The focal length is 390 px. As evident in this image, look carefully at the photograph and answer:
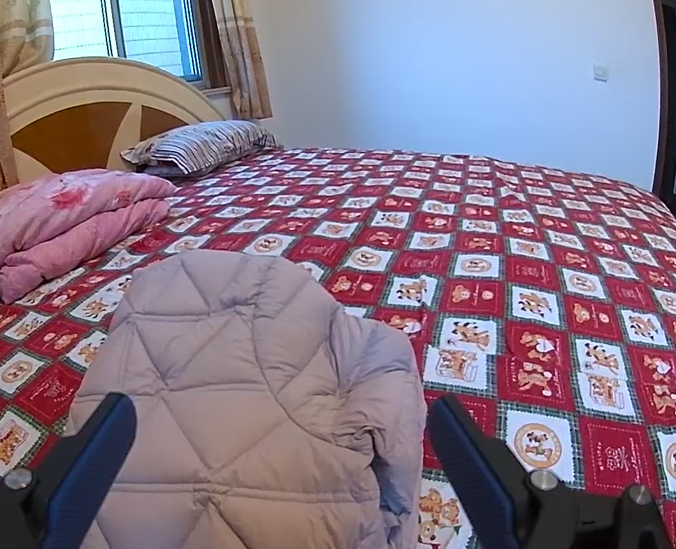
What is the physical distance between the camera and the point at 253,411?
240mm

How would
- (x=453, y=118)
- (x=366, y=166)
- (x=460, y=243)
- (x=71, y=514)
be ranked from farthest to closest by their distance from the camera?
(x=453, y=118)
(x=366, y=166)
(x=460, y=243)
(x=71, y=514)

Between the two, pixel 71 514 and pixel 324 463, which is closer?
pixel 71 514

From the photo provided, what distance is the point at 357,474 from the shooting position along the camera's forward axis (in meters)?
0.20

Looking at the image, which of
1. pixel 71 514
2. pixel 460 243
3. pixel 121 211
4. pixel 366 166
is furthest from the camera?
pixel 366 166

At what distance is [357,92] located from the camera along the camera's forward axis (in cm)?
211.4

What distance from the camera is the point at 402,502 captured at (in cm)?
21.0

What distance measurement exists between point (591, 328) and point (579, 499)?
1.647 feet

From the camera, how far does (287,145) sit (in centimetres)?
234.8

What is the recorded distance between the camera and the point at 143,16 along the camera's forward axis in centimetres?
140.6

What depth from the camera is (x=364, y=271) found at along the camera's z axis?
63.8 cm

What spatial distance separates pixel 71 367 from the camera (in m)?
0.41

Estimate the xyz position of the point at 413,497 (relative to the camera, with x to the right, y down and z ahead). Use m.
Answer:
(0.053, 0.141, 0.219)

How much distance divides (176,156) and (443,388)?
1.16 meters

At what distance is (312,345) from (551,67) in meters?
2.26

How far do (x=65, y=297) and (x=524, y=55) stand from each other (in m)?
2.33

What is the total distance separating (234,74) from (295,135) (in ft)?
1.92

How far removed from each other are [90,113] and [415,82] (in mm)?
1683

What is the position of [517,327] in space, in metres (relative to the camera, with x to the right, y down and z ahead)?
(0.240, 0.066, 0.478)

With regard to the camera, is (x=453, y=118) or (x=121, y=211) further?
(x=453, y=118)

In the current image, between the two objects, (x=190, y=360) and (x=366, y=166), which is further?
(x=366, y=166)

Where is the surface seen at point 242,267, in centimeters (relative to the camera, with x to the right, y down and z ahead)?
(-8.7, -0.6, 35.1)

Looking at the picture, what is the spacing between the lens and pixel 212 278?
0.35 meters
